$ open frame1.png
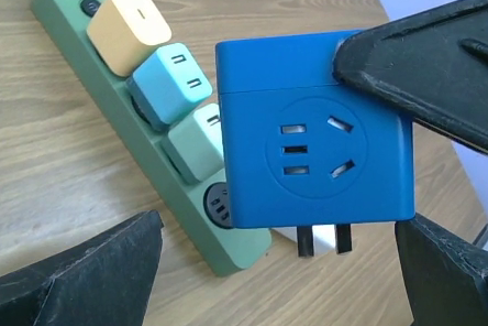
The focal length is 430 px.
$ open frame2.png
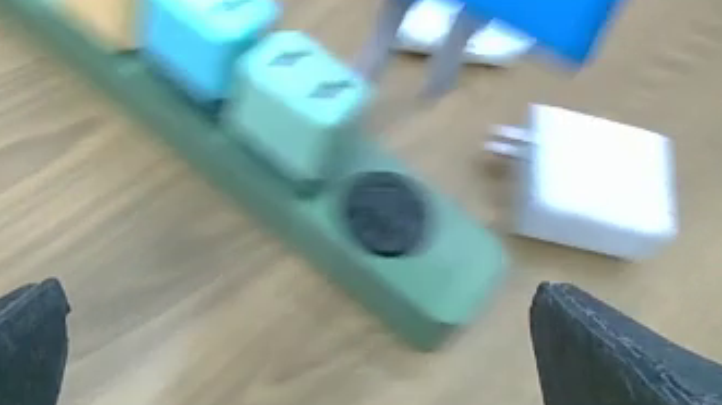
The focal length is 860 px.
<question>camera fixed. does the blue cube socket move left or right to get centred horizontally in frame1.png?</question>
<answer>Left</answer>
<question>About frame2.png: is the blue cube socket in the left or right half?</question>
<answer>Left</answer>
